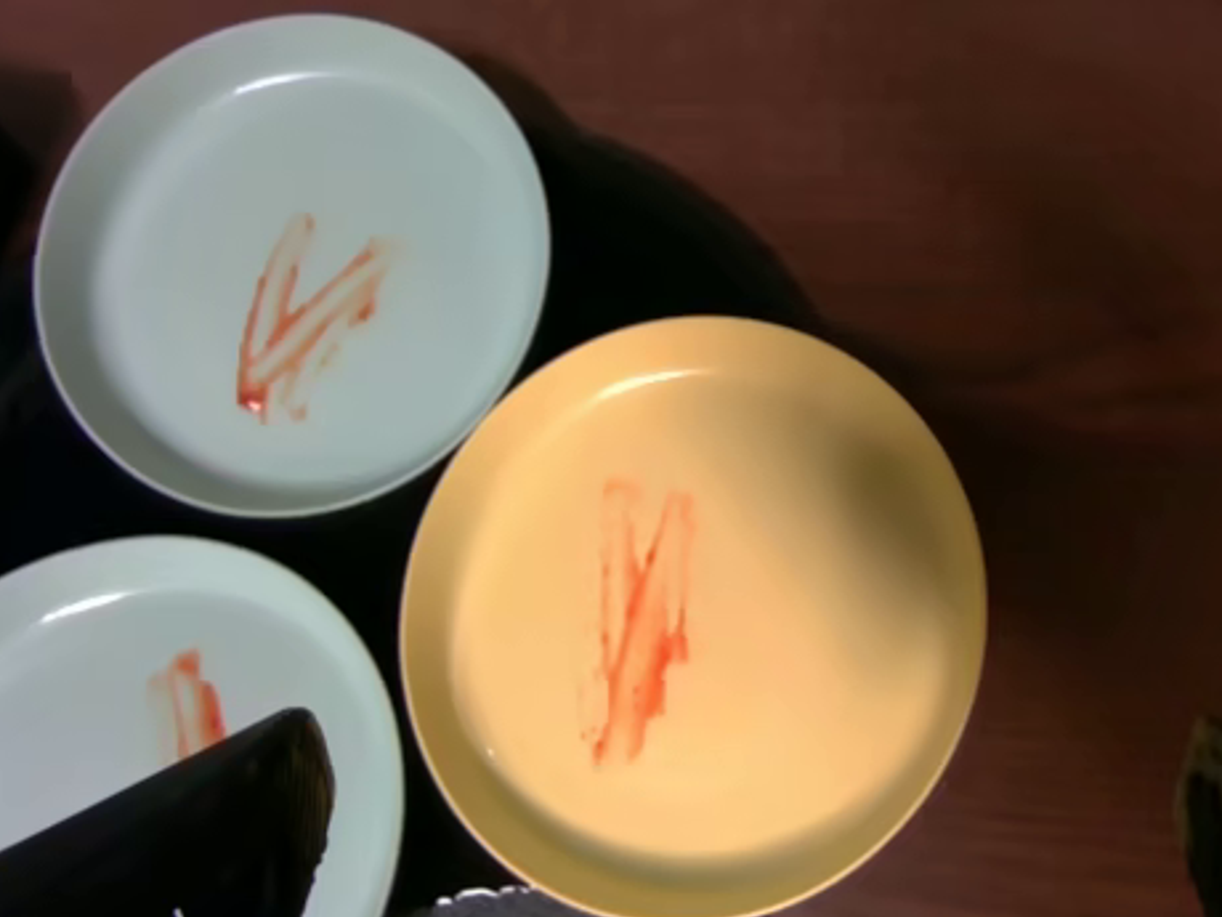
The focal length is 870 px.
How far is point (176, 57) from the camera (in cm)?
30.6
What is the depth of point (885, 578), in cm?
26.6
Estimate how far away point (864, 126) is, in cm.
34.4
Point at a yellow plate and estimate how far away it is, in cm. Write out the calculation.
Pixel: (694, 617)
Opposite edges: (399, 623), (984, 623)
Apparent size = 984 - 399 = 585 px
Physical size ~ 18.0 cm
Distance = focal length * physical size / apparent size = 870 * 18.0 / 585 = 26.8 cm
